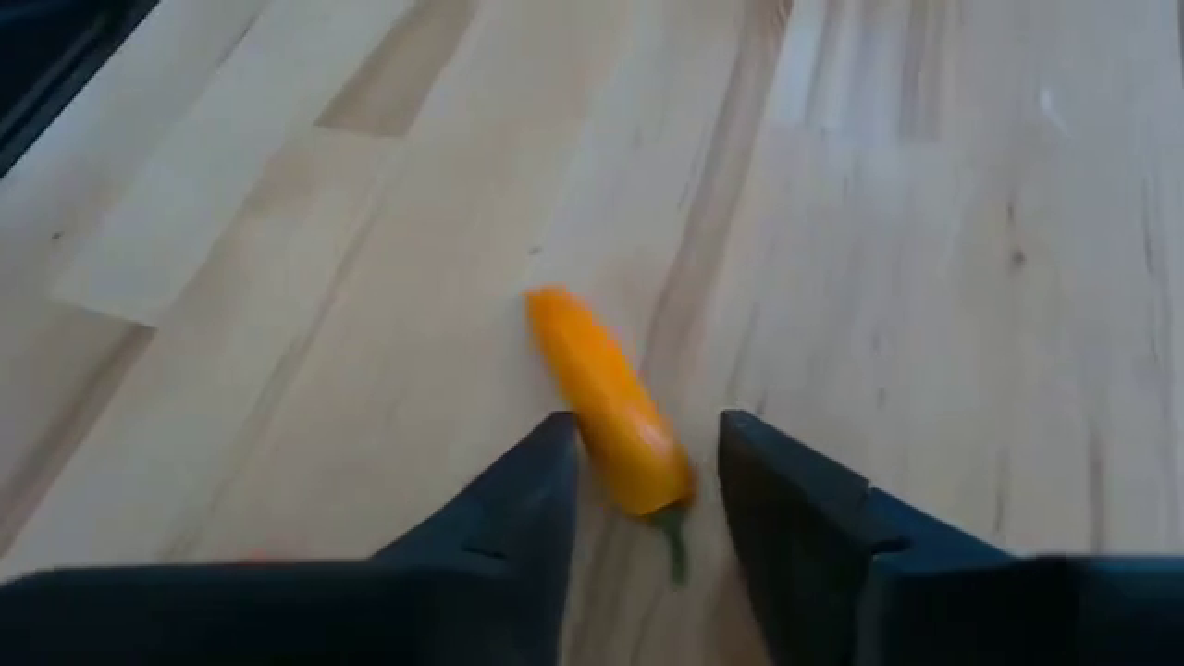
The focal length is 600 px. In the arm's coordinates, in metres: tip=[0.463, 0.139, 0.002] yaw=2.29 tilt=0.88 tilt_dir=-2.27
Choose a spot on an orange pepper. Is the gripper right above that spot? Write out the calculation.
Orange pepper: at (639, 459)
Where the gripper would land: (661, 437)
Offset right in the image ≈ -0.004 m
Offset up in the image ≈ -0.005 m
Image right, in the arm's axes = (cos(yaw), sin(yaw)) = (cos(2.29), sin(2.29)) = (-0.659, 0.752)
Image up, in the arm's axes = (-sin(yaw), cos(yaw)) = (-0.752, -0.659)
Move = offset right * image right + offset up * image up = -0.004 * (-0.659, 0.752) + (-0.005) * (-0.752, -0.659) = (0.006, 0.000) m
New position = tip + move = (0.463, 0.139) + (0.006, 0.000) = (0.469, 0.139) m
Distance to move = sqrt(0.006^2 + 0.000^2) = 0.006 m
Lined up (within 0.02 m)? 0.006 < 0.02, so yes
